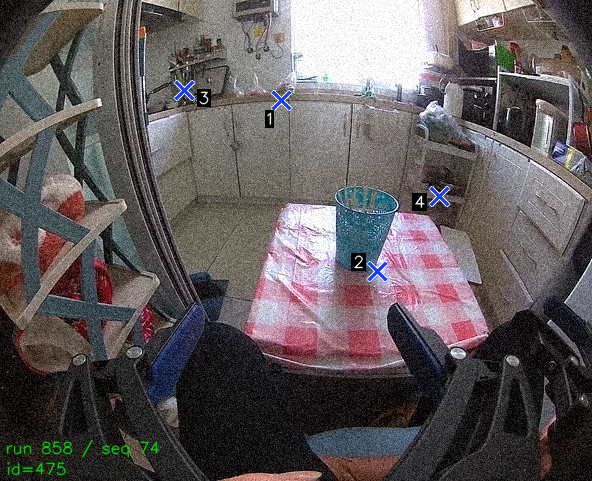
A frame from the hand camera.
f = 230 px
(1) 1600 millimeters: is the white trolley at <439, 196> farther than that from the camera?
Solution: No
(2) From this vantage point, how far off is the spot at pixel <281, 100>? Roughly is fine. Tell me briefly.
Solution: The distance from the camera to the spot at pixel <281, 100> is 1167 millimeters.
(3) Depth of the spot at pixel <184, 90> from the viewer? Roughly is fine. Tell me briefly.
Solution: From the viewpoint of this photo, the spot at pixel <184, 90> is 1472 millimeters away.
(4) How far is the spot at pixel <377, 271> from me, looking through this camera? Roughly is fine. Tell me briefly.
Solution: Relative to the camera, the spot at pixel <377, 271> sits at a depth of 499 millimeters.
